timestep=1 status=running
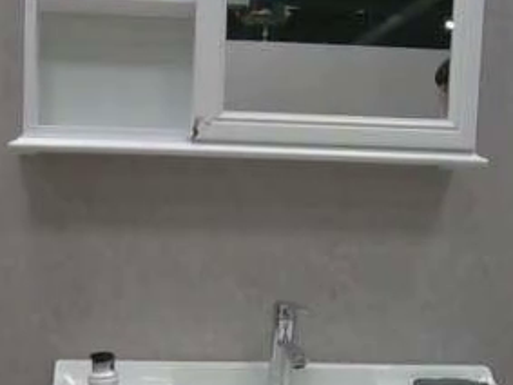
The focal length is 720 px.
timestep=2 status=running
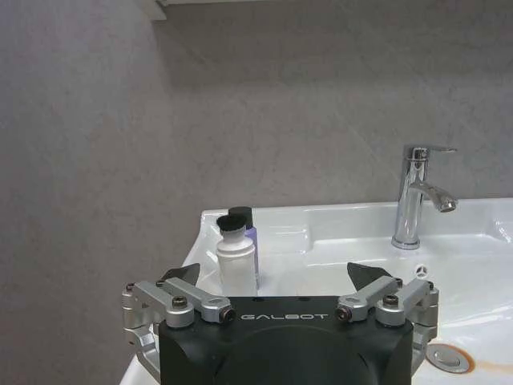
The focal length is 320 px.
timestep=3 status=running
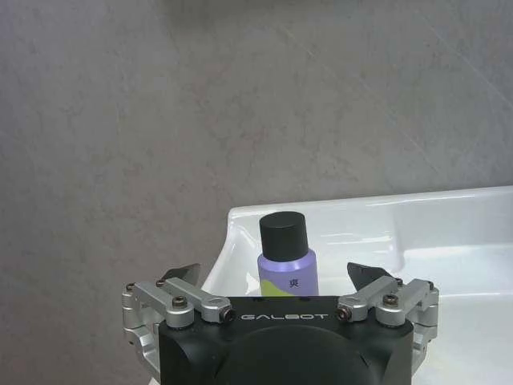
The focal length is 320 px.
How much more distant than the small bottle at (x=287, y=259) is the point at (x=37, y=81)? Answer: 0.22 m.
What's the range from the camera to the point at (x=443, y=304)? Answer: 0.31 m.
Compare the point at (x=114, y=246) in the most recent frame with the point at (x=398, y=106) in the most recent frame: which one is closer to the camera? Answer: The point at (x=398, y=106) in the most recent frame.
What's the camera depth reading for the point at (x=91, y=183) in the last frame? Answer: 0.47 m.
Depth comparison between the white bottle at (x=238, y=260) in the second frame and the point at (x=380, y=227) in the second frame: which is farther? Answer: The point at (x=380, y=227) in the second frame.
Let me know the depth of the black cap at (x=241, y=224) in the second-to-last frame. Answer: 0.32 m.
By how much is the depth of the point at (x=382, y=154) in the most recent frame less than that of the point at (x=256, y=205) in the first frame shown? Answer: 0.90 m.
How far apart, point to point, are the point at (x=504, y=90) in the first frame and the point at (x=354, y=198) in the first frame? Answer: 0.34 m.
